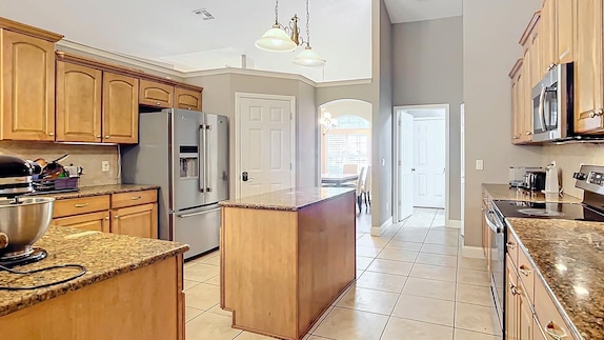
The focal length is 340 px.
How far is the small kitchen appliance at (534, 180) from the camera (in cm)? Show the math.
Edge pixels: (522, 183), (545, 183)
Physical size ≈ 21.5 cm
Size in pixels = 545 − 522 = 23 px
Distance from the camera = focal length × physical size / size in pixels = 340 × 21.5 / 23 = 317.8 cm
